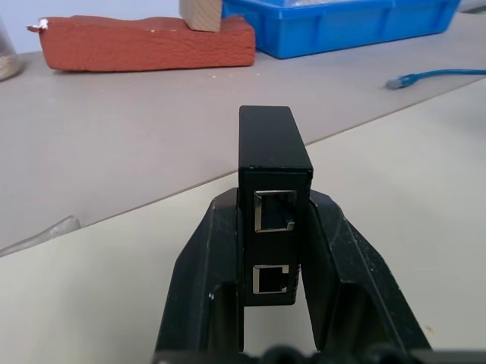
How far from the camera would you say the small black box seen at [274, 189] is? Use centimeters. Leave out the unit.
7.7
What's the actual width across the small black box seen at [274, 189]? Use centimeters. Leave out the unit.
1.7
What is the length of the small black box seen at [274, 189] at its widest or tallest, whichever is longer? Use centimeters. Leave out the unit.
6.8
